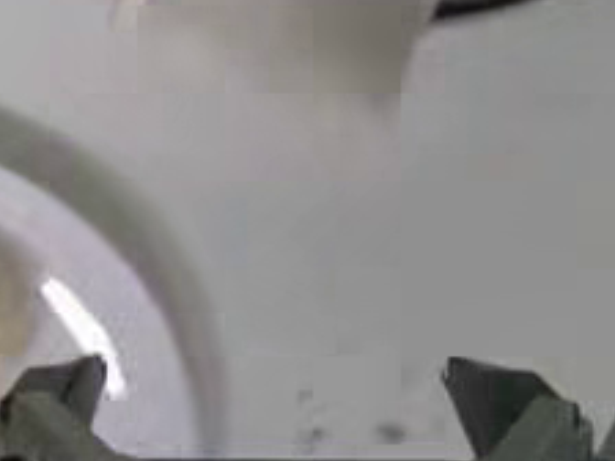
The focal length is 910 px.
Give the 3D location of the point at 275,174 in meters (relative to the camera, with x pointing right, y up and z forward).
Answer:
(-0.017, 0.029, 0.463)

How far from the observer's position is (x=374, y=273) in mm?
479

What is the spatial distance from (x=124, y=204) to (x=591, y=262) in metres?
0.256

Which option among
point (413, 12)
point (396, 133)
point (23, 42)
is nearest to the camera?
point (413, 12)

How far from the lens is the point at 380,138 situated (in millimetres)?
478

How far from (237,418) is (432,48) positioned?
0.217 metres

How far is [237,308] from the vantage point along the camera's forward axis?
46.0cm

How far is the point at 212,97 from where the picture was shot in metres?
0.453

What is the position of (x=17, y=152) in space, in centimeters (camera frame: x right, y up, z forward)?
(-14.0, 3.8, 42.7)

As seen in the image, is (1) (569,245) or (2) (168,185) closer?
(2) (168,185)

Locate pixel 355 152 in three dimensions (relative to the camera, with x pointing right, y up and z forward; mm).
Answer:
(24, 41, 474)

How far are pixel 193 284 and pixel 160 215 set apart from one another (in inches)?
1.49

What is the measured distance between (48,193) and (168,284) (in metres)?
0.079

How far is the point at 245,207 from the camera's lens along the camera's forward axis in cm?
46.0

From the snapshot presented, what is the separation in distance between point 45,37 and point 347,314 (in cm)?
20.6

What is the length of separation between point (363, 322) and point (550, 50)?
18.0 cm

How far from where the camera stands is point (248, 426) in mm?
464

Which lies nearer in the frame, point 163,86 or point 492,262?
point 163,86

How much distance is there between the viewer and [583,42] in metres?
0.509

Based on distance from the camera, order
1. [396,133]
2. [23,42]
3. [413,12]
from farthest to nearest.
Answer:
[396,133], [23,42], [413,12]

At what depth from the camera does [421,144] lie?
484 mm

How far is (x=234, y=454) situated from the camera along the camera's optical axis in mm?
462
